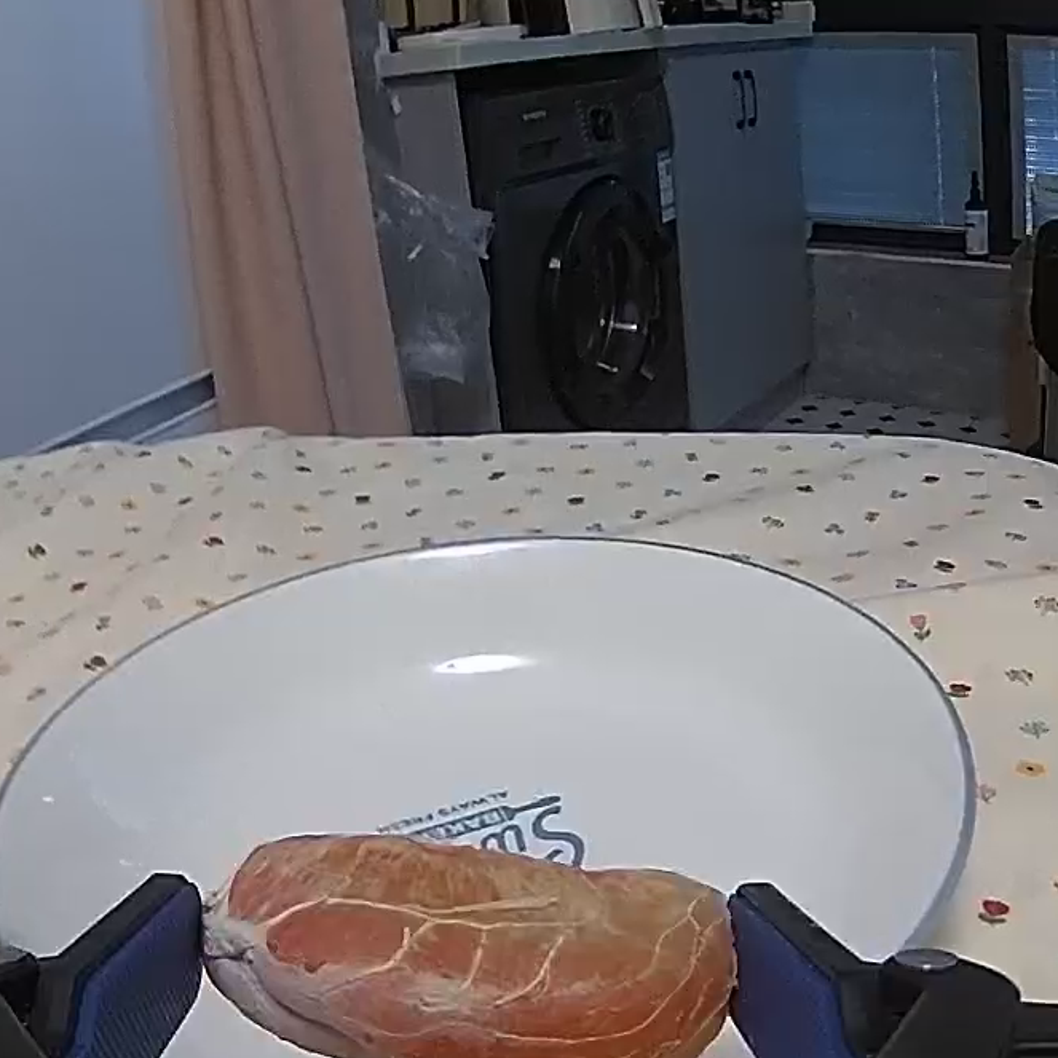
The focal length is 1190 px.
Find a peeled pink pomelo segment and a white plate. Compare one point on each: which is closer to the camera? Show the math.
Peeled pink pomelo segment: at (473, 969), depth ≈ 12.6 cm
White plate: at (588, 702), depth ≈ 30.4 cm
Compare the depths: 12.6 < 30.4
Closer to the camera: peeled pink pomelo segment
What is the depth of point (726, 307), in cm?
230.9
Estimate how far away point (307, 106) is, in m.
1.255
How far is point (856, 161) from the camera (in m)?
2.573
